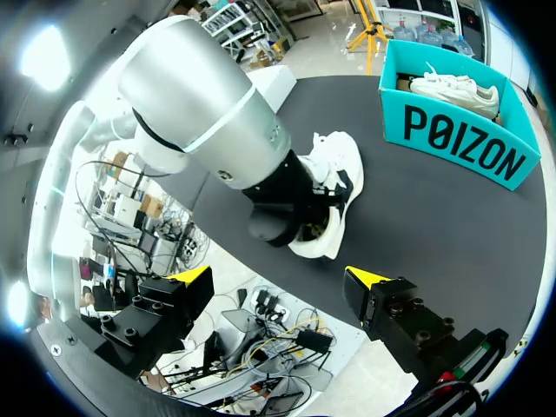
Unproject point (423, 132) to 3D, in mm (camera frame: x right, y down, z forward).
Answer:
(294, -148, 268)

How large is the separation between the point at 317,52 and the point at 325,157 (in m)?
2.822

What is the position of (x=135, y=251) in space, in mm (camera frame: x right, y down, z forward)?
(-1775, 570, 1696)

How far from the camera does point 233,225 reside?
1.709 ft

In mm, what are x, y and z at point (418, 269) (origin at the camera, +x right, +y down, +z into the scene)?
(263, 123, 260)

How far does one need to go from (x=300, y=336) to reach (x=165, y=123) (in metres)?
1.123

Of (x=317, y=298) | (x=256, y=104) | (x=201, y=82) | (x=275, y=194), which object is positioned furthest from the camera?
(x=317, y=298)

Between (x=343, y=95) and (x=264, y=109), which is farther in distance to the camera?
(x=343, y=95)

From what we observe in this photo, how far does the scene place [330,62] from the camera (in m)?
1.782

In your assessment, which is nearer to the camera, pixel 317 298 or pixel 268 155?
pixel 268 155

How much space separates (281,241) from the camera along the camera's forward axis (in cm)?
22.6

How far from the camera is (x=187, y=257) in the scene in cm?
170.6

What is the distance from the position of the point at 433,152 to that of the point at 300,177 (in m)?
0.334

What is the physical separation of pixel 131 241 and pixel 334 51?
361.5cm

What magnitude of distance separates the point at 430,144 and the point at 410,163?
0.226 feet

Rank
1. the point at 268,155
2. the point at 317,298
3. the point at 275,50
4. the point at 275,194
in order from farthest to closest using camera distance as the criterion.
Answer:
the point at 275,50 → the point at 317,298 → the point at 275,194 → the point at 268,155

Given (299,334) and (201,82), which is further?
(299,334)

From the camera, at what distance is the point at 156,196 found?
2.559m

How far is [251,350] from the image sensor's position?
2.717ft

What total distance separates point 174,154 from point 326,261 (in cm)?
33.4

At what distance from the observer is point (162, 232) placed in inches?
70.07

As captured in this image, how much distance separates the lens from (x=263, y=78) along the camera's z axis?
1.879 ft

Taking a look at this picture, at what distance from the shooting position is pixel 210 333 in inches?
51.02
